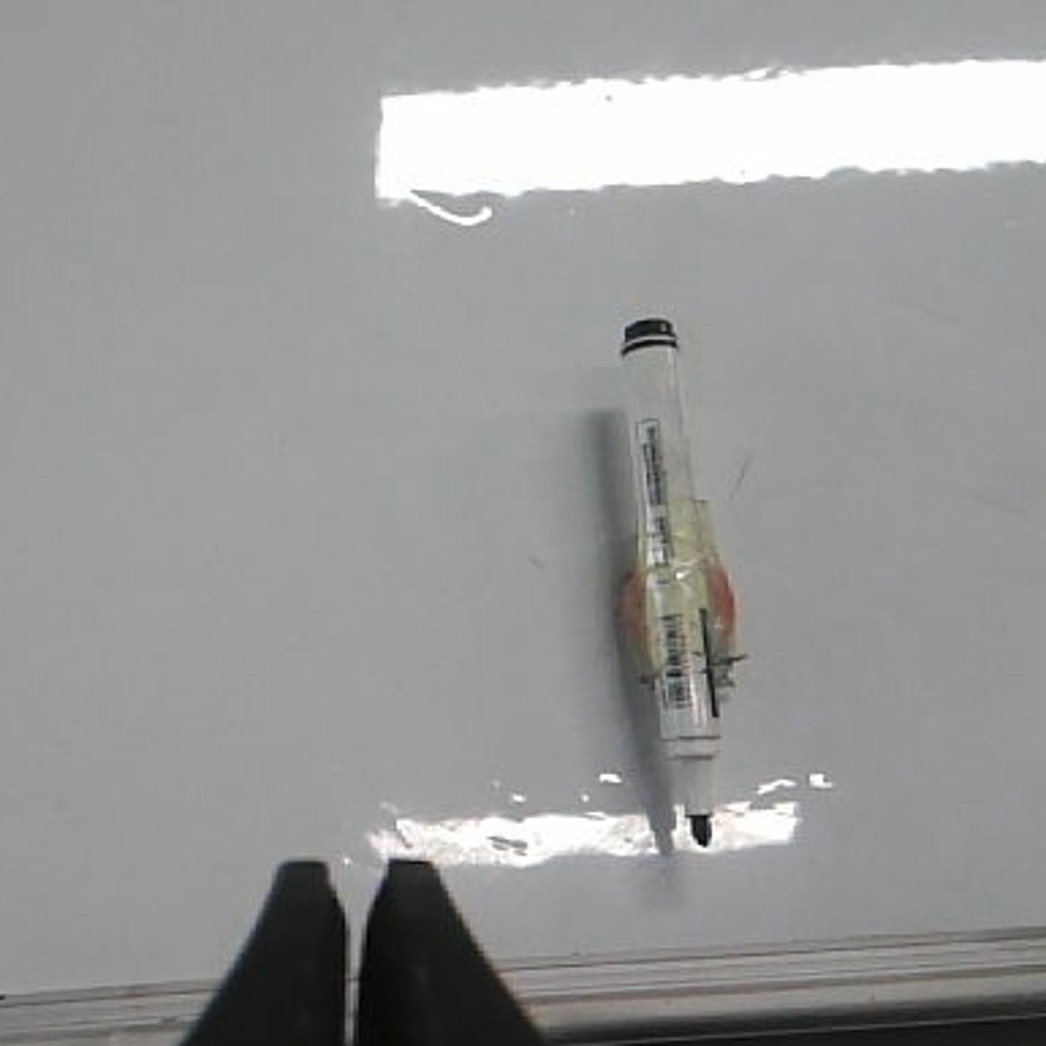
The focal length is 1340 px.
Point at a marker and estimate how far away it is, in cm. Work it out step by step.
Location: (683, 618)
Edge pixels: (655, 318), (699, 843)
Span in pixels = sqrt((699 - 655)**2 + (843 - 318)**2) = 527 px
Actual span ~ 13.5 cm
Distance = focal length * actual span / span in pixels = 1340 * 13.5 / 527 = 34.3 cm
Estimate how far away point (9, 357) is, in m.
0.372
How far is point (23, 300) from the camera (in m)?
0.378
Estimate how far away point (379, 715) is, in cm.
34.8
